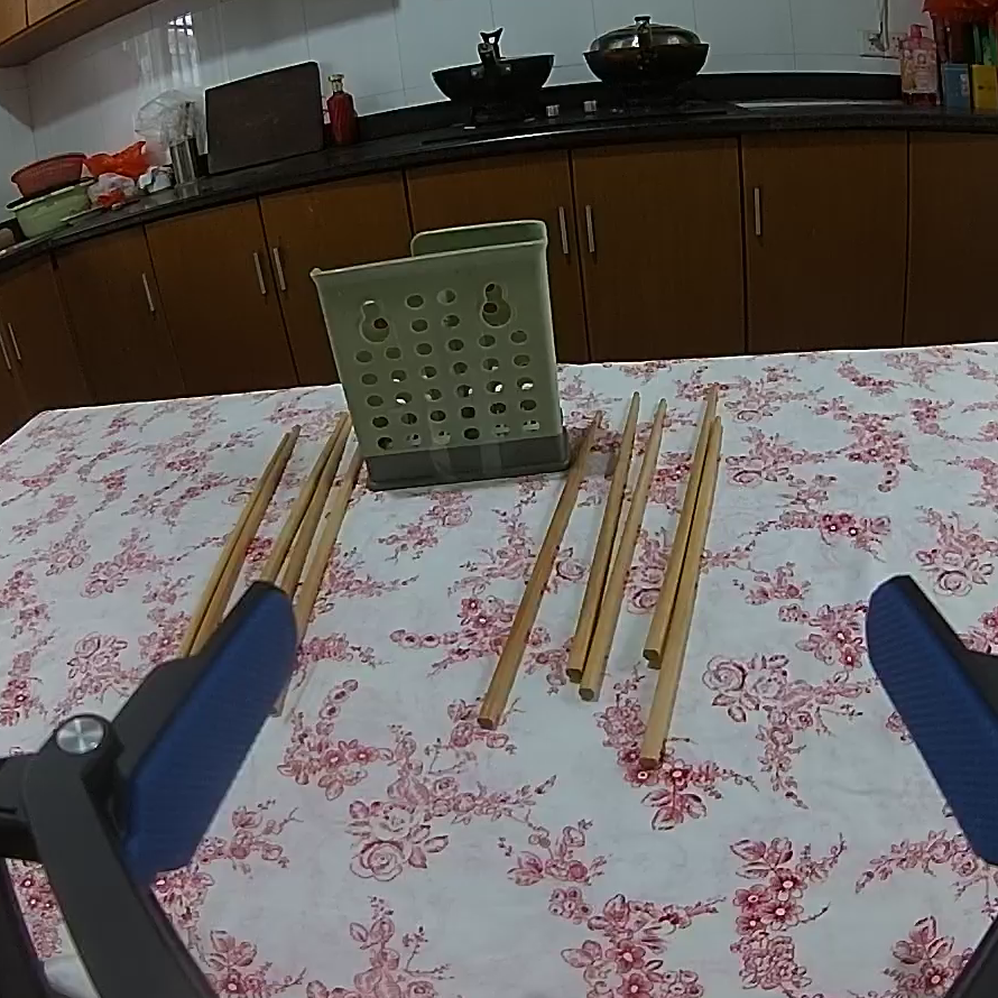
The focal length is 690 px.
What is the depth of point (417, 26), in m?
1.832
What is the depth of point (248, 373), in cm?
169.5
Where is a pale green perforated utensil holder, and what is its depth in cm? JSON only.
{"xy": [440, 336], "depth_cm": 38.2}
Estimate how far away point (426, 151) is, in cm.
146.1
